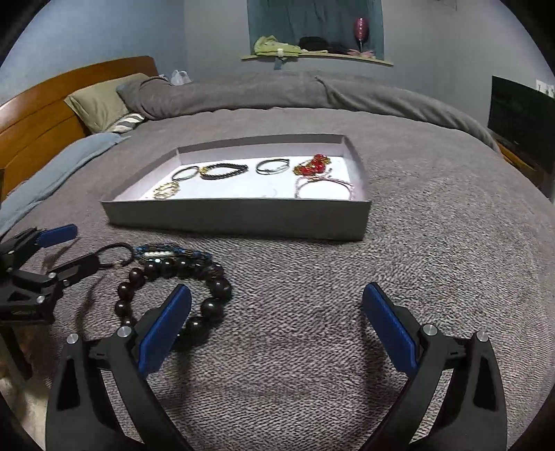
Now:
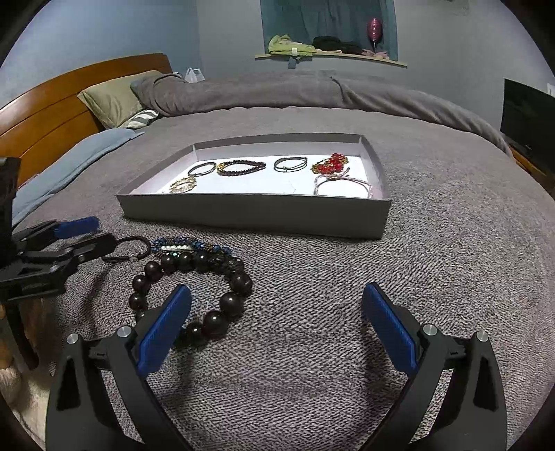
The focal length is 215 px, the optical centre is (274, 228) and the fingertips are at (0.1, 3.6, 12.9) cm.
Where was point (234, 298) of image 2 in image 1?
[215, 303]
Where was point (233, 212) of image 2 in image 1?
[214, 217]
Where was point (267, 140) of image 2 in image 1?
[250, 142]
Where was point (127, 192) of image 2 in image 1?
[111, 198]
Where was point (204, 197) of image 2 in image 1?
[186, 202]
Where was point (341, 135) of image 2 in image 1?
[324, 135]
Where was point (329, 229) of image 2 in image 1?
[310, 231]
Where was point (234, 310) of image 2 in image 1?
[215, 315]
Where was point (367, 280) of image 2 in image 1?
[347, 283]
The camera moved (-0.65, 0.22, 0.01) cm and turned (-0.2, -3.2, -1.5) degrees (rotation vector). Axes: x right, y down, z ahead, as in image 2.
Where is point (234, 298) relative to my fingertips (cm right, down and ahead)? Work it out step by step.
Same point in image 1: (215, 303)
Lens distortion: small
Corrected for the turn = (215, 303) rotated by (0.2, 3.2, 1.5) degrees = (226, 300)
Disparity in x = 226 − 234 = -8 px, too small to triangulate
Depth by eye ≈ 11.8 cm
Right of the camera ≈ -2.3 cm
Down from the camera ≈ 4.1 cm
Offset = (right, down, depth) − fingertips = (-2.3, 4.1, 11.8) − (0.1, 3.6, 12.9) = (-2.4, 0.5, -1.1) cm
If I closed now, would that point be between the fingertips? maybe
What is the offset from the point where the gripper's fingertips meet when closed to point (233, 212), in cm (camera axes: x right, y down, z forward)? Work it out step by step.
Same point in image 1: (214, 217)
Lens distortion: small
Corrected for the turn = (214, 217) rotated by (0.2, 3.2, 1.5) degrees = (227, 215)
Disparity in x = 227 − 233 = -6 px, too small to triangulate
Depth by eye ≈ 17.3 cm
Right of the camera = (x − centre x) × depth ÷ focal length = (233 − 274) × 17.3 ÷ 215 = -3.3 cm
Down from the camera = (y − centre y) × depth ÷ focal length = (212 − 228) × 17.3 ÷ 215 = -1.3 cm
Offset = (right, down, depth) − fingertips = (-3.3, -1.3, 17.3) − (0.1, 3.6, 12.9) = (-3.4, -4.9, 4.4) cm
If I closed now, would that point be between the fingertips? no
